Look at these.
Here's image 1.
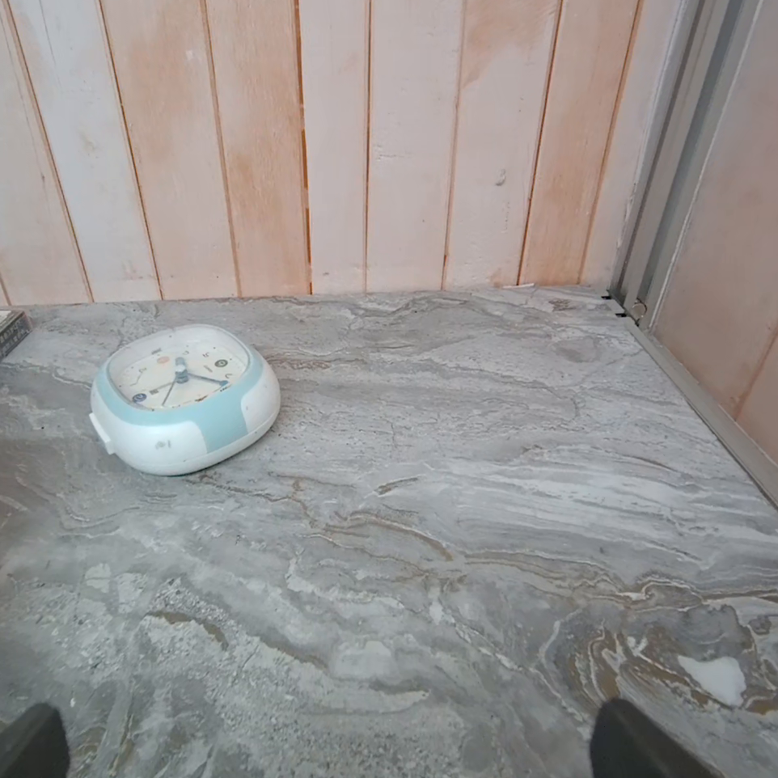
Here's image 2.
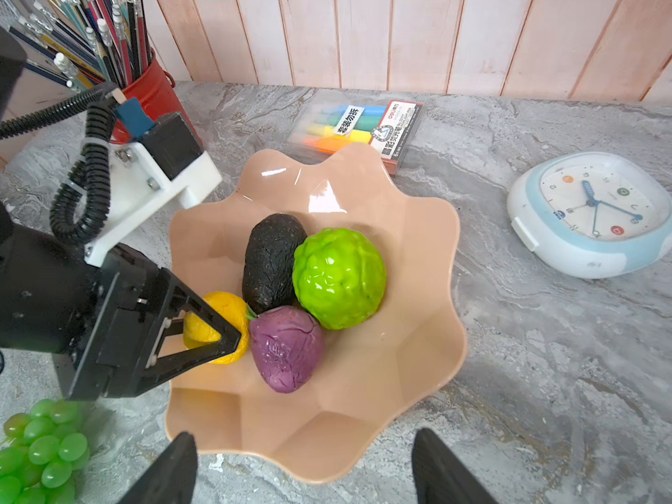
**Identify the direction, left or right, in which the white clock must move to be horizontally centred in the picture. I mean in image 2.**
left

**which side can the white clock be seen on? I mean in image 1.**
left

